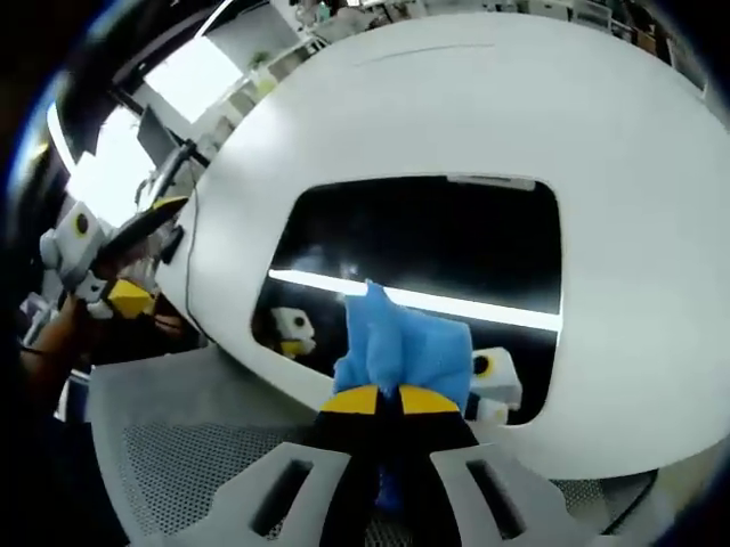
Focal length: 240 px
Give me the difference in range between the white table @ <479, 101> and the spot at <559, 396>, the first being farther. In centimeters, please. A rough figure will do. Reply in plain English.
Looks like 10 cm.

Under 30 cm from the camera, the blue cleaning cloth @ <402, 348>?
Yes

Determine whether the spot at <291, 339> is positioned at a distance of less than 12 cm from the camera.
No

